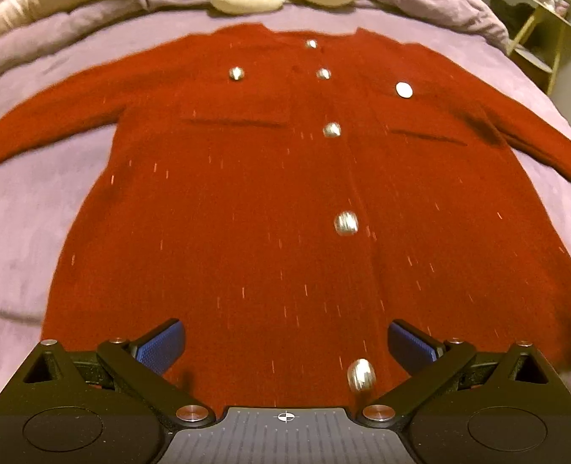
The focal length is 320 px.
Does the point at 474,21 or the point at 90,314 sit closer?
the point at 90,314

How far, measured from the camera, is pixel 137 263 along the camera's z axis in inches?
8.58

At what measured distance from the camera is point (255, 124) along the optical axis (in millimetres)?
298

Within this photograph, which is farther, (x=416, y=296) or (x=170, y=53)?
(x=170, y=53)

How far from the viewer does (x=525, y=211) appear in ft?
0.842

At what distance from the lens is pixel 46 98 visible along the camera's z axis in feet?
1.132

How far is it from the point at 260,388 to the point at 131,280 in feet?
0.393

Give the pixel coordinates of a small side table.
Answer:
[558, 52]

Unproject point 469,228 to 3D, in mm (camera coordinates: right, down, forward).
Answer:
(161, -5, 243)

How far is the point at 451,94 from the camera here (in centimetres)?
35.6

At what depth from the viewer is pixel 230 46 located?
0.401m

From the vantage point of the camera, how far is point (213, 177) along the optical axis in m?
0.259

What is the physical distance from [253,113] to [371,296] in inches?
8.32

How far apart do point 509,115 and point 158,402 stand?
499 millimetres

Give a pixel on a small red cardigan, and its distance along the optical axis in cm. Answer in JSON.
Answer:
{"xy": [266, 202], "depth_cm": 24.8}

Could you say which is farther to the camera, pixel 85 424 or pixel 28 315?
pixel 28 315

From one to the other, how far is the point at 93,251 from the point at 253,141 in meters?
0.171

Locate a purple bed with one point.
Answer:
(9, 219)

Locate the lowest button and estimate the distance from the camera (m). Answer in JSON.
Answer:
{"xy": [360, 373], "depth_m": 0.183}

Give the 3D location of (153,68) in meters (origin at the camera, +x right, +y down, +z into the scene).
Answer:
(-0.180, -0.226, 0.366)

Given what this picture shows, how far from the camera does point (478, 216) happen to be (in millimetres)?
252
